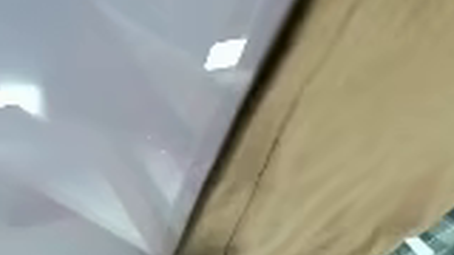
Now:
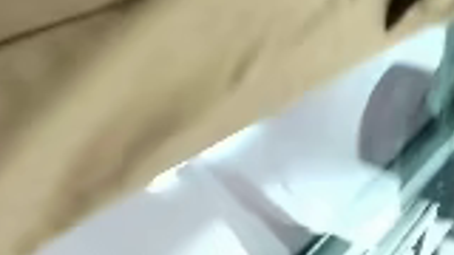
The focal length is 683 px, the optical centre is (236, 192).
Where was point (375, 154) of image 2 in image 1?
out of view
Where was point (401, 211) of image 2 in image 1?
out of view
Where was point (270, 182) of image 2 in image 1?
out of view
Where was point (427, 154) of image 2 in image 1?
out of view
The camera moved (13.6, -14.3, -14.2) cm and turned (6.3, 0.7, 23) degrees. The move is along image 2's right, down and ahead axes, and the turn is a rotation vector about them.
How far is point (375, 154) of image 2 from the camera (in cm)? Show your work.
Match in image 1: out of view, so can't triangulate
Depth by eye ≈ 75.4 cm
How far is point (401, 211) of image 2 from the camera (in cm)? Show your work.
Match in image 1: out of view, so can't triangulate
Depth by eye ≈ 88.2 cm
